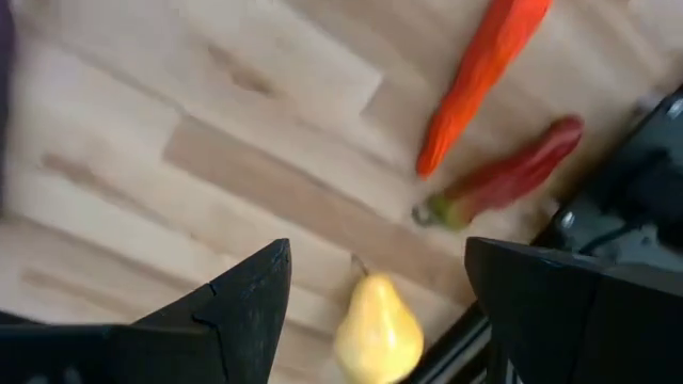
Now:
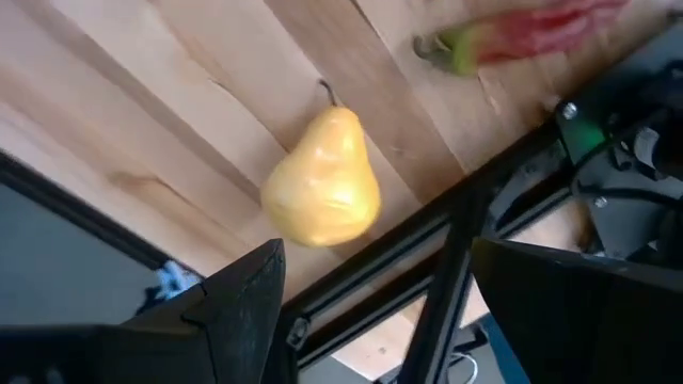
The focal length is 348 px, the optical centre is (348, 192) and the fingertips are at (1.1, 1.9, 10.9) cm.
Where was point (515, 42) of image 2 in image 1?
[493, 197]
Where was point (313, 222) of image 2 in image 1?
[375, 371]
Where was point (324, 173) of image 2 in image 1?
[373, 332]
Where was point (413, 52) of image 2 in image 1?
[415, 221]
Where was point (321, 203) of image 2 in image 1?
[378, 356]
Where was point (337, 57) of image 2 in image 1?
[359, 237]
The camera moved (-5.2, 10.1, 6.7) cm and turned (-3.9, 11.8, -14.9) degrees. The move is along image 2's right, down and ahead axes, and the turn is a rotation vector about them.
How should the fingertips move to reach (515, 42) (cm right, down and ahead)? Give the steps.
Match in image 1: (493, 197)
Lens distortion: small
With the camera's turn undone = (493, 197) rotated by (3.9, -11.8, 14.9) degrees = (412, 200)
Shift in y = 200 - 42 = 158 px
Pixels from centre = 200 - 192 = 8 px
Depth = (focal length * move down - pixels from centre * move ahead) / shift = (348 * 10.1 - 8 * 6.7) / 158 = (3514.8 - 53.6) / 158 = 3461.2 / 158 = 21.9 cm
Right of the camera ≈ 10.7 cm
Down from the camera ≈ -9.6 cm
Offset = (right, down, depth) - fingertips = (10.7, -9.6, 21.9) - (1.1, 1.9, 10.9) = (9.6, -11.5, 11.0) cm
Is that point where the fingertips would close? no
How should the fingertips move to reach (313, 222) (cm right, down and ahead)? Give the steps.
Match in image 1: (375, 371)
Lens distortion: small
With the camera's turn undone = (375, 371) rotated by (3.9, -11.8, 14.9) degrees = (261, 337)
Shift in y = 337 - 222 = 115 px
Pixels from centre = 337 - 192 = 145 px
Depth = (focal length * move down - pixels from centre * move ahead) / shift = (348 * 10.1 - 145 * 6.7) / 115 = (3514.8 - 971.5) / 115 = 2543.3 / 115 = 22.1 cm
Right of the camera = (x - centre x) * depth / focal length = (313 - 348) * 22.1 / 348 = -2.2 cm
Down from the camera = (y - centre y) * depth / focal length = (222 - 192) * 22.1 / 348 = 1.9 cm
Offset = (right, down, depth) - fingertips = (-2.2, 1.9, 22.1) - (1.1, 1.9, 10.9) = (-3.3, 0.0, 11.2) cm
Is that point where the fingertips would close? no
